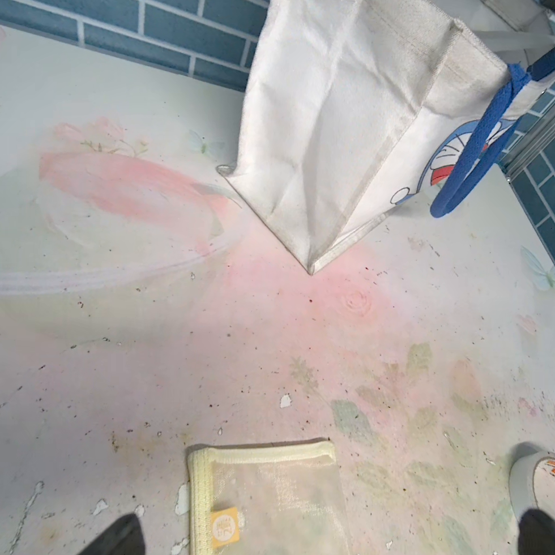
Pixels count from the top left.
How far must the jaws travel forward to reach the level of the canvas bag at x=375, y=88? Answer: 27.4 centimeters
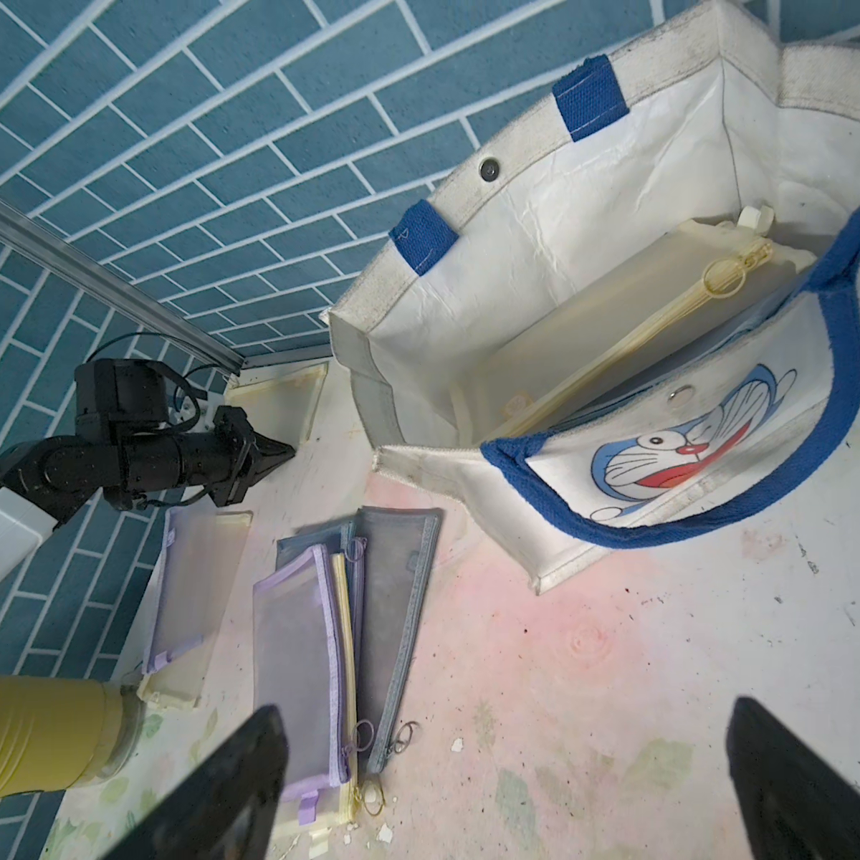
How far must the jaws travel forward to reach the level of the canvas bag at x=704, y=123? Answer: 30.6 centimeters
